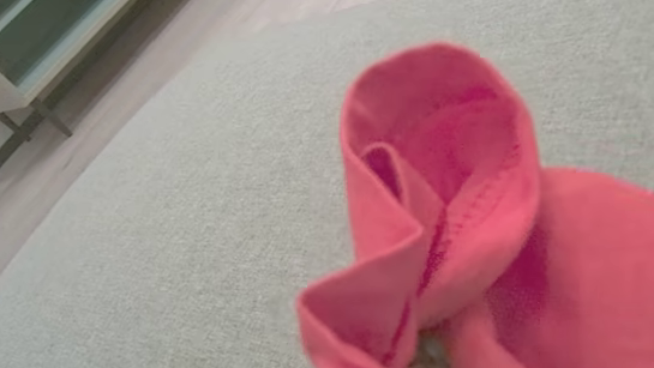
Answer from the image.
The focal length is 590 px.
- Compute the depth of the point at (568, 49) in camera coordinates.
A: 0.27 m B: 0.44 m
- A
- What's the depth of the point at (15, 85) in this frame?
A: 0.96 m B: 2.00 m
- B
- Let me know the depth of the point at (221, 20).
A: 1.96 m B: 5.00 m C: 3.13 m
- A
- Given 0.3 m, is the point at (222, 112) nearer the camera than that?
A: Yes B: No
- B
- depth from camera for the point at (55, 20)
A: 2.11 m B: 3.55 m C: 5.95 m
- A
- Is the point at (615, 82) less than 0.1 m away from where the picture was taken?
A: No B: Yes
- A
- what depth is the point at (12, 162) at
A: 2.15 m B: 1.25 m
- A
